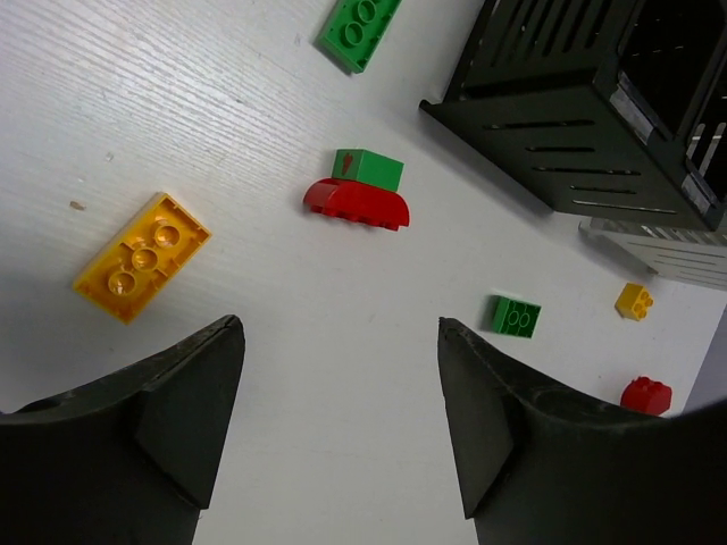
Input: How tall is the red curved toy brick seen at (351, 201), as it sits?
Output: 3.2 cm
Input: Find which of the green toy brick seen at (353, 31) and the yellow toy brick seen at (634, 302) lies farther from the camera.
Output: the yellow toy brick
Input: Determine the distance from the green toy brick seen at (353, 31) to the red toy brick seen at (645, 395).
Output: 55.4 cm
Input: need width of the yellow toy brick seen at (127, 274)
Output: 3.3 cm
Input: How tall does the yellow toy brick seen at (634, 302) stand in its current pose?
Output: 2.3 cm
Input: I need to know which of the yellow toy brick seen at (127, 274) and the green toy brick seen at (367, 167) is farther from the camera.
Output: the green toy brick
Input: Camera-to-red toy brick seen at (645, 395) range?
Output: 55.6 cm
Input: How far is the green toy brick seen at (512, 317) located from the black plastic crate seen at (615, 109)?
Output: 21.0 cm
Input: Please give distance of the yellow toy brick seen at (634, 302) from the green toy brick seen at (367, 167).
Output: 39.9 cm
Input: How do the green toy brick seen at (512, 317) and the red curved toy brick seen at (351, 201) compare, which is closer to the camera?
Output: the red curved toy brick
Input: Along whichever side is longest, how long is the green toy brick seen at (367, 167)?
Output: 4.2 cm
